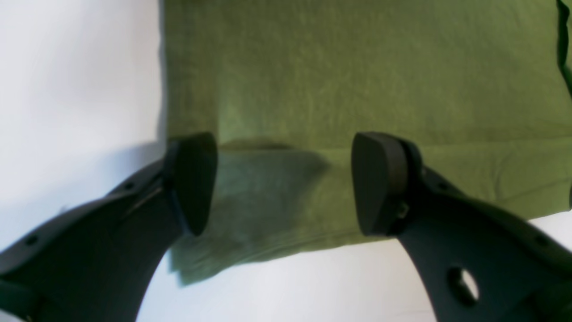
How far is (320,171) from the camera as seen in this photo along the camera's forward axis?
143mm

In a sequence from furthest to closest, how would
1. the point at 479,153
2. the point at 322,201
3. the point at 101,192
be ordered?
the point at 479,153 → the point at 322,201 → the point at 101,192

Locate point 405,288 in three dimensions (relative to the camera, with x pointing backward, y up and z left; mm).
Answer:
(-163, -84, -78)

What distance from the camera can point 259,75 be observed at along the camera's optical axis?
0.431 feet

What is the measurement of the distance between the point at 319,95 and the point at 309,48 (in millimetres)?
27

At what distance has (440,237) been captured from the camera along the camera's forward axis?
0.225ft

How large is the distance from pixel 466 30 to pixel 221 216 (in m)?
0.213

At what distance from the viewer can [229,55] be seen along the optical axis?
126 millimetres

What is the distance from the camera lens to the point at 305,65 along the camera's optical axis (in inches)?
5.48

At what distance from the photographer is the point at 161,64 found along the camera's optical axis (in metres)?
0.116

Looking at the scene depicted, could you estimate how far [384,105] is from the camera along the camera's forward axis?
156 millimetres

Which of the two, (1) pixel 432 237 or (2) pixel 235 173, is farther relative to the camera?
(2) pixel 235 173

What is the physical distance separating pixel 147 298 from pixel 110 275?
0.071 m

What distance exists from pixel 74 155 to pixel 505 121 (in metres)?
0.278

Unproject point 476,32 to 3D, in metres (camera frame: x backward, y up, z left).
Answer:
(-0.178, 0.098, -0.138)

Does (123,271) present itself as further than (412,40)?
No

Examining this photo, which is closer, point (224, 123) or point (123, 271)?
point (123, 271)

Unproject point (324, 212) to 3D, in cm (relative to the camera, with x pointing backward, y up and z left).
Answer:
(-14.4, -2.9, -2.0)

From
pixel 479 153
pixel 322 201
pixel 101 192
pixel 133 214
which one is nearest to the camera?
pixel 133 214

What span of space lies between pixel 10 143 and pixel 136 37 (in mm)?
70

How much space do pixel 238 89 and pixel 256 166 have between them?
41mm

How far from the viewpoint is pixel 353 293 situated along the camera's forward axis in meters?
0.151

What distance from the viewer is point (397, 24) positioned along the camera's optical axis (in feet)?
0.517
